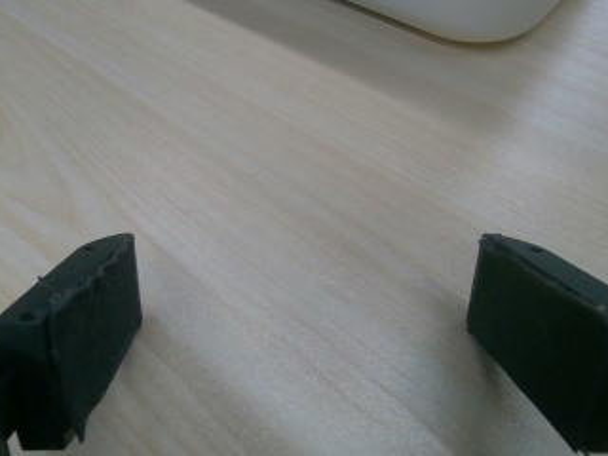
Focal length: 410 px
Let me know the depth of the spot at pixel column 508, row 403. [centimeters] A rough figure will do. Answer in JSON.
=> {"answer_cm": 10}
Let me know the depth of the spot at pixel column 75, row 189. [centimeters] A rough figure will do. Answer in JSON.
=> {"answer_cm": 12}
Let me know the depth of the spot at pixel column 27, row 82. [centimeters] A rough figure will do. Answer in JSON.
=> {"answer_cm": 15}
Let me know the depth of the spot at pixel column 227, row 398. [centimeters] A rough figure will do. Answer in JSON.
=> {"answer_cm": 9}
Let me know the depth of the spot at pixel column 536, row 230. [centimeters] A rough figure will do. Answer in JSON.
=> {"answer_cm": 12}
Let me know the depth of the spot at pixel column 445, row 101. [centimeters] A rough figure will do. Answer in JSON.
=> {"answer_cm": 16}
